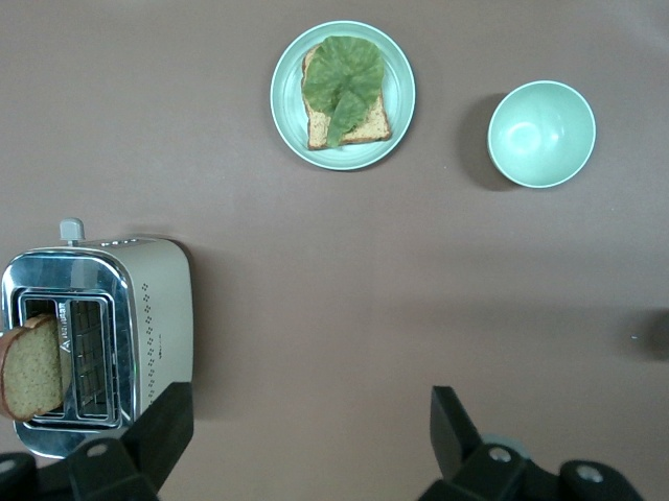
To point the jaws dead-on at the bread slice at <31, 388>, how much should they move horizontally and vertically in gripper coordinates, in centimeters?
You'd move 32.2 centimeters to the left and 10.7 centimeters down.

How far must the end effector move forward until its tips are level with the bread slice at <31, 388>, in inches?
Approximately 10.3 inches.

